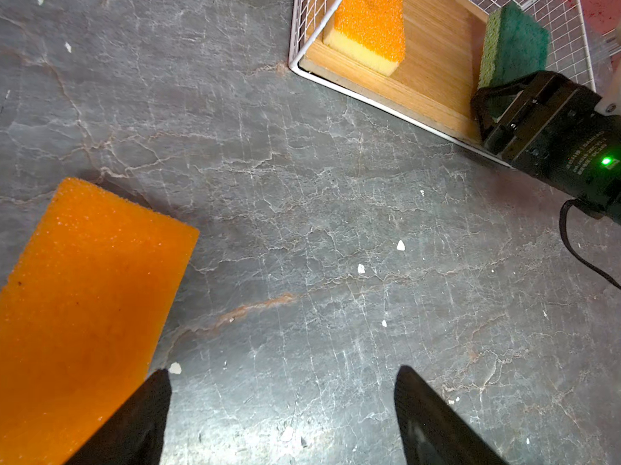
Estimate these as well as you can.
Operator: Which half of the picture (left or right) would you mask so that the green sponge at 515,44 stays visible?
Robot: left
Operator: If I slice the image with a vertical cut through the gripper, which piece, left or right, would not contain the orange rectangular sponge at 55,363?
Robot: right
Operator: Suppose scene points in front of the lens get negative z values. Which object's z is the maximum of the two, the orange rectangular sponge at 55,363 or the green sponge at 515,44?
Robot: the orange rectangular sponge
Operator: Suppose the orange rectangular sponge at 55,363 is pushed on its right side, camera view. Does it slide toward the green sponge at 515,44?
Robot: no
